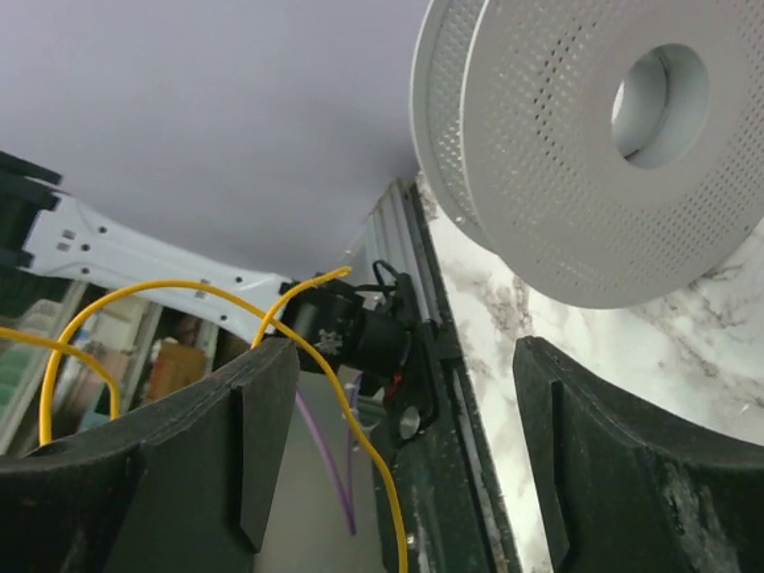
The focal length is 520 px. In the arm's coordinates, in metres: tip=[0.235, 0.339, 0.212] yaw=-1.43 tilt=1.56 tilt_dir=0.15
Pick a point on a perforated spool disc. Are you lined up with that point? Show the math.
Perforated spool disc: at (603, 229)
Spot straight below the gripper: (748, 478)
Gap right in the picture ≈ 0.017 m (measured in the arm's xy plane; from this camera angle, the point appears left of the landing spot)
Gap up in the picture ≈ 0.093 m
Picture right, in the arm's axes = (cos(yaw), sin(yaw)) = (cos(-1.43), sin(-1.43)) = (0.140, -0.990)
Picture up, in the arm's axes = (-sin(yaw), cos(yaw)) = (0.990, 0.140)
Move = gap right × picture right + gap up × picture up = 0.017 × (0.140, -0.990) + 0.093 × (0.990, 0.140) = (0.094, -0.004) m
Target = tip + move = (0.235, 0.339) + (0.094, -0.004) = (0.329, 0.335) m
Length of the move = √(0.094² + (-0.004)²) = 0.094 m
Lined up (within 0.02 m)? 0.094 ≥ 0.02, so no
